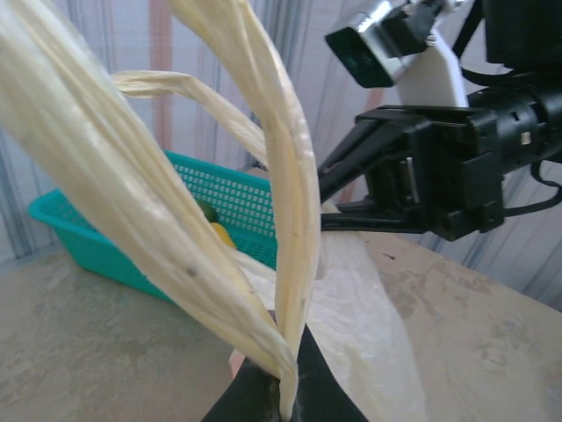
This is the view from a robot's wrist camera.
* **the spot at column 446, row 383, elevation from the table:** 0 inches
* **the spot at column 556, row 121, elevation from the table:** 14 inches
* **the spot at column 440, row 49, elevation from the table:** 15 inches
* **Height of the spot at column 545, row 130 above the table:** 13 inches
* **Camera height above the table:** 15 inches
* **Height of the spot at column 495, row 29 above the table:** 15 inches
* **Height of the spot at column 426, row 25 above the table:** 15 inches
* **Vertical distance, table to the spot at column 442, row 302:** 0 inches
